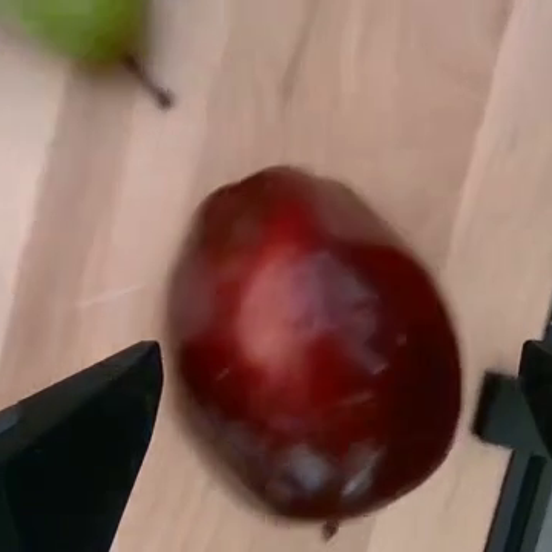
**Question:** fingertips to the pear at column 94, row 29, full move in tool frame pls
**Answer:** The fingertips will meet the pear at column 94, row 29 after a gripper-frame move of 6.7 cm to the left, 7.4 cm up and 5.9 cm forward.

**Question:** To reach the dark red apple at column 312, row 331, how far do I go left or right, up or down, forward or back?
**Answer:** Roughly 0.6 cm to the left, 1.0 cm up and 0.2 cm back.

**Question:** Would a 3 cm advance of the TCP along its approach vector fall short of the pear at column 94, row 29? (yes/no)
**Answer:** yes

